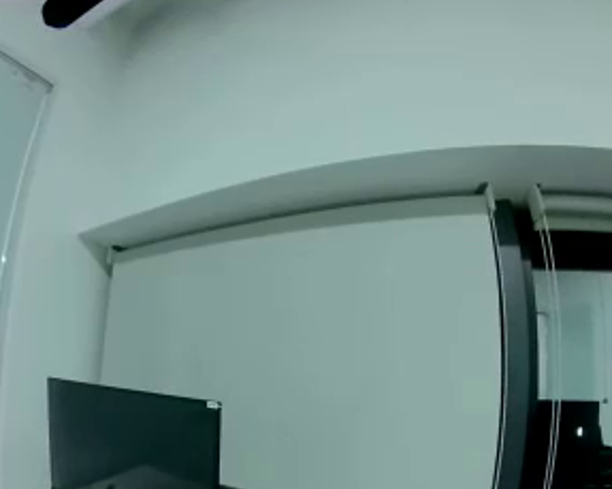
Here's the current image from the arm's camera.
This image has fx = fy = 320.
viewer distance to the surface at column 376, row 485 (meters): 0.68
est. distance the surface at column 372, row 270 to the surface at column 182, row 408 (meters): 0.61
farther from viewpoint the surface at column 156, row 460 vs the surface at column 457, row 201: surface at column 457, row 201
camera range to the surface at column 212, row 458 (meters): 0.45
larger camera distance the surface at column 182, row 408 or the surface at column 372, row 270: surface at column 372, row 270
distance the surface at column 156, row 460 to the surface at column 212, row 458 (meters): 0.14
